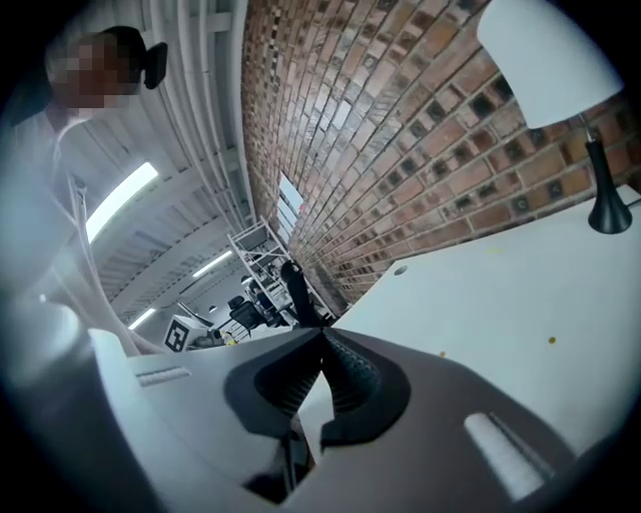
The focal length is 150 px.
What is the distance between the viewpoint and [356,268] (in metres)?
0.991

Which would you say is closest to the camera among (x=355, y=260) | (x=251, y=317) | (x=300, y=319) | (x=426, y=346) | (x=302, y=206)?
(x=426, y=346)

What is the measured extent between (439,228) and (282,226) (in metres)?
1.621

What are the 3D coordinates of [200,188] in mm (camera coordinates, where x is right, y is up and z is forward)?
(-2092, 1123, 2072)

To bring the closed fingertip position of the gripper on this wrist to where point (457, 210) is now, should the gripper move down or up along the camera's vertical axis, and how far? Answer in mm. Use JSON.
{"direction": "up", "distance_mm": 178}

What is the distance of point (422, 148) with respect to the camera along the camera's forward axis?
32.5cm

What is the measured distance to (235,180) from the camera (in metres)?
2.390

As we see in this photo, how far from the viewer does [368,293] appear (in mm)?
558

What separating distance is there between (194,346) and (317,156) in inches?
32.13

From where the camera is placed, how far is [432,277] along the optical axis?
0.359 metres

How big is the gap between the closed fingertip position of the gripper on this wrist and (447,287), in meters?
0.343

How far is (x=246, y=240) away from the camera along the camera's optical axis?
2.401m

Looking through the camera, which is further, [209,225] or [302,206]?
[209,225]

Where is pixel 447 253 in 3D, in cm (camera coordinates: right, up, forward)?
(38.6, 0.0, 38.8)

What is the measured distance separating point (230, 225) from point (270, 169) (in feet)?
8.123

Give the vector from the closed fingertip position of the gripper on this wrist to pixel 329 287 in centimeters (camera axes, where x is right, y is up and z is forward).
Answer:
(8.6, -32.7, 159.6)

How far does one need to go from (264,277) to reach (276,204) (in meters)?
1.231

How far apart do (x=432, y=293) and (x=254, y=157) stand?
1.697 metres

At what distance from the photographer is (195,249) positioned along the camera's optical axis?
2882mm

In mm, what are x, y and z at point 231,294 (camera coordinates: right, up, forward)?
(-2609, -1163, 3913)

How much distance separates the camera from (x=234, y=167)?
1831 millimetres

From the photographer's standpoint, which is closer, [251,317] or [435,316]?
[435,316]

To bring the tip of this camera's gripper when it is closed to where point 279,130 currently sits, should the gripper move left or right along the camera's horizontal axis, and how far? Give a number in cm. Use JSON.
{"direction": "left", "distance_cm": 24.9}

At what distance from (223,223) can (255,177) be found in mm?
2196

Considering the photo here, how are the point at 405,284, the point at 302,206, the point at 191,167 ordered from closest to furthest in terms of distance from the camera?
1. the point at 405,284
2. the point at 302,206
3. the point at 191,167

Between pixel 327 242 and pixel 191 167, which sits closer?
pixel 327 242

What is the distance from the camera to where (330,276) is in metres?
1.461
